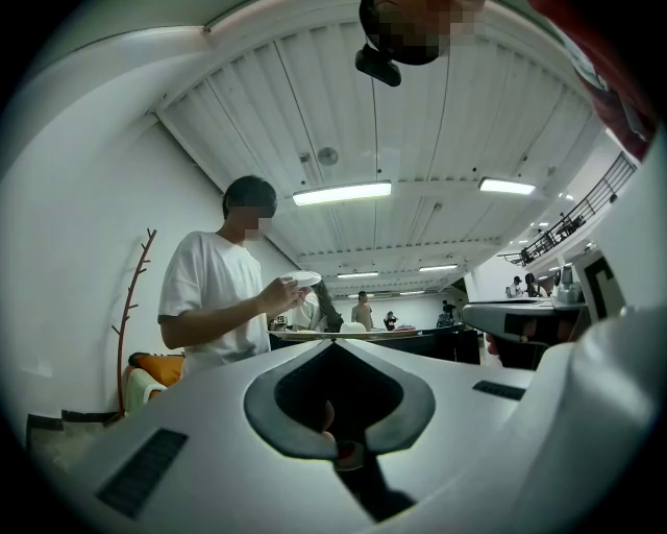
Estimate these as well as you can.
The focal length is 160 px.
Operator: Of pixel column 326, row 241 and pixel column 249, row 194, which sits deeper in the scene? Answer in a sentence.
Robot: It's pixel column 326, row 241.
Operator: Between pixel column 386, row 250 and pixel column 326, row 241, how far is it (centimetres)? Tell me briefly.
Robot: Best guess: 145 cm.
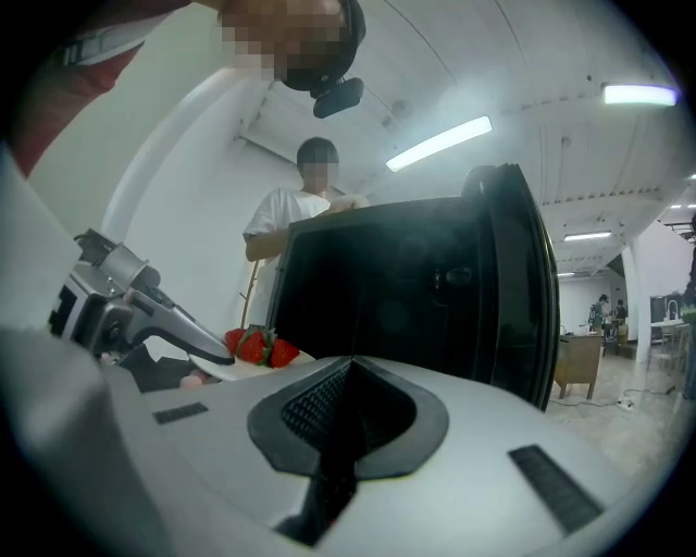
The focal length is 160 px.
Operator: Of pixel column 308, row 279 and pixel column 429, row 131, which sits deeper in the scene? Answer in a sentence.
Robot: It's pixel column 429, row 131.
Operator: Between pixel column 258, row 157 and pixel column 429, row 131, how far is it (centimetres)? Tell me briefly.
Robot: Best guess: 216 cm.
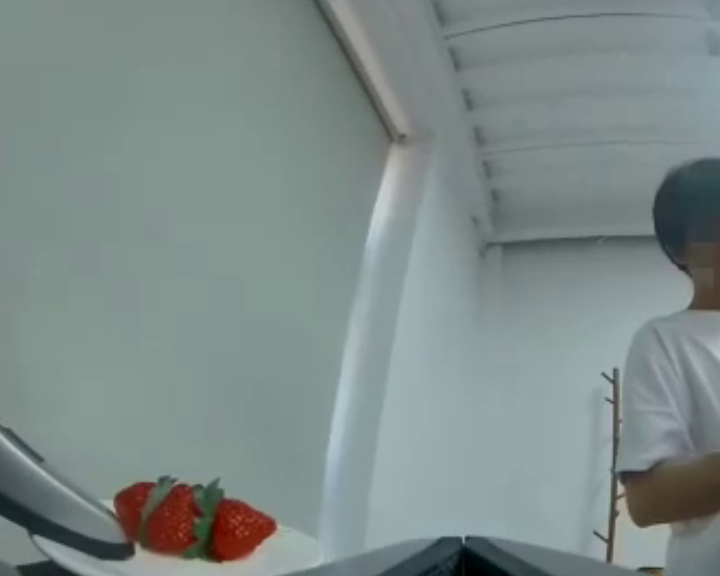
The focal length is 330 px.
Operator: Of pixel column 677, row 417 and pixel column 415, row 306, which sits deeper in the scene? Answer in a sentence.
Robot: It's pixel column 415, row 306.
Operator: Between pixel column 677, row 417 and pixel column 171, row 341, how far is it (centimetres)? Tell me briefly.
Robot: Best guess: 91 cm.
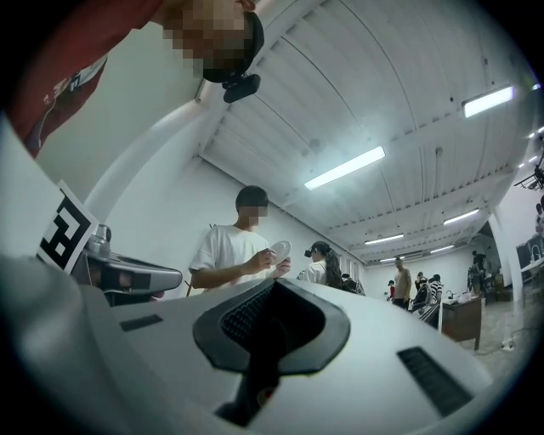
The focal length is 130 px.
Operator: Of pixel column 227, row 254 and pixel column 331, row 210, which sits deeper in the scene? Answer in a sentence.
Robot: It's pixel column 331, row 210.
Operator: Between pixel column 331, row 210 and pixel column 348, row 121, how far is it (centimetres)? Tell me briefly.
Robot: Best guess: 199 cm.
